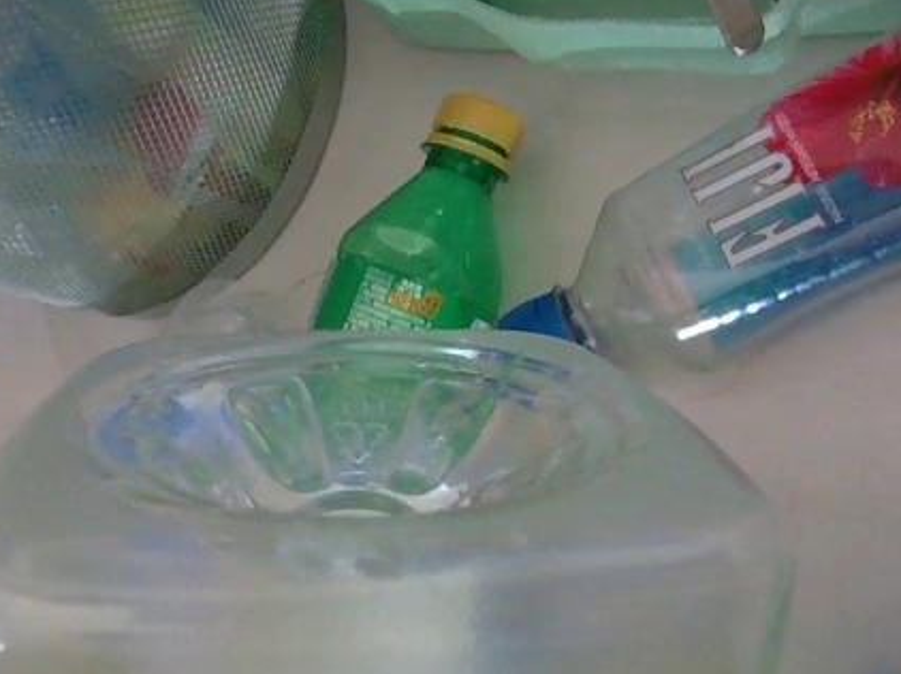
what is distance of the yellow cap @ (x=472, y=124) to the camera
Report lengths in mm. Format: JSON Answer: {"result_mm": 275}
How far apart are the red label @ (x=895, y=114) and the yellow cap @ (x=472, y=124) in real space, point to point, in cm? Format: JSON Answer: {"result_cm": 12.1}
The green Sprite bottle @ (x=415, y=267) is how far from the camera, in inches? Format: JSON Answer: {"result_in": 10.5}
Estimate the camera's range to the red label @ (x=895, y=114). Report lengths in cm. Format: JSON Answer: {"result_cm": 19.8}
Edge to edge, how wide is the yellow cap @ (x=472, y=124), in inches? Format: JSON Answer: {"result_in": 0.7}
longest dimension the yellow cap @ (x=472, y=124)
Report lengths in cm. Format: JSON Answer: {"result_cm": 2.9}
